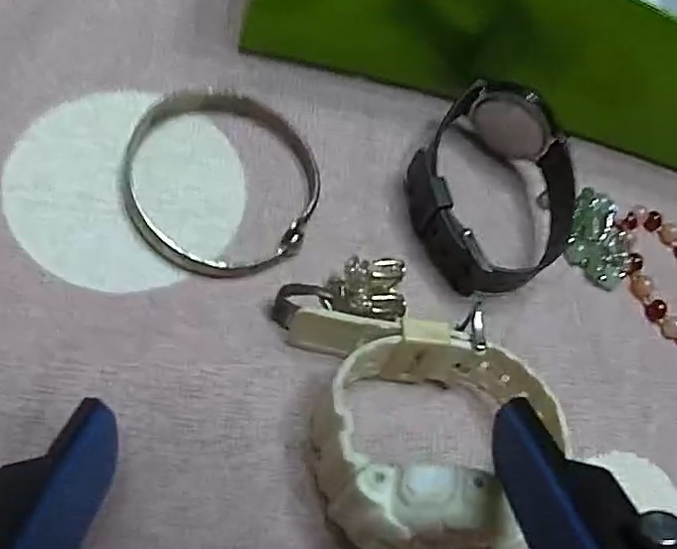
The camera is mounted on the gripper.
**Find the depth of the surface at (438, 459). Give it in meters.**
I'd estimate 0.164 m.

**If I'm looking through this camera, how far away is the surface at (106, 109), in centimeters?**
Somewhere near 17.6 cm.

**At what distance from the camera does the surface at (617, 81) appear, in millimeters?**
210 mm or so.

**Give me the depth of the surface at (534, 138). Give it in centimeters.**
Estimated at 20.4 cm.

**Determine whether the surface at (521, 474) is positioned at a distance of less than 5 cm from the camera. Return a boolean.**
false

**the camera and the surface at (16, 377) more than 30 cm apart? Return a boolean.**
false

